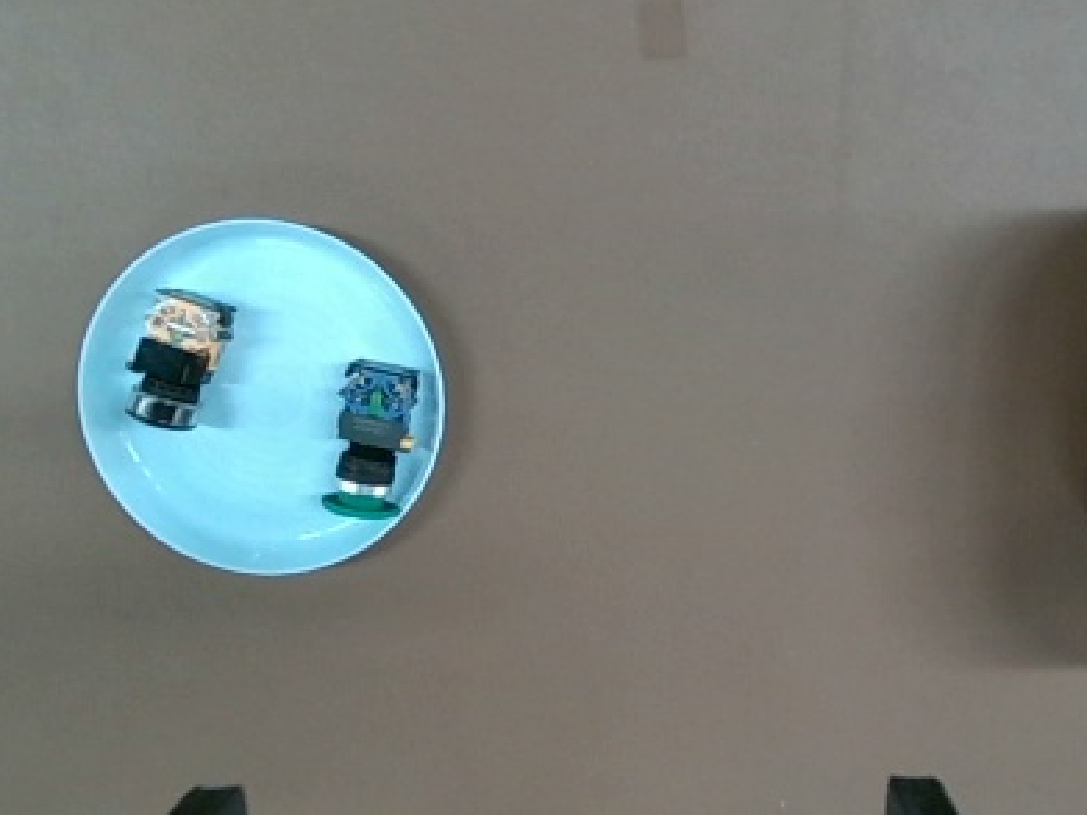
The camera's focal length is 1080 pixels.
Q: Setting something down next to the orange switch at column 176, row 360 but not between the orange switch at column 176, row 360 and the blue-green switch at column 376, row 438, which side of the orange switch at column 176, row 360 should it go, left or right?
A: left
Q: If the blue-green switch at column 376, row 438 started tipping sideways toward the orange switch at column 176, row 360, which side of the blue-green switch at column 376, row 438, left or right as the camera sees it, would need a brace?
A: left
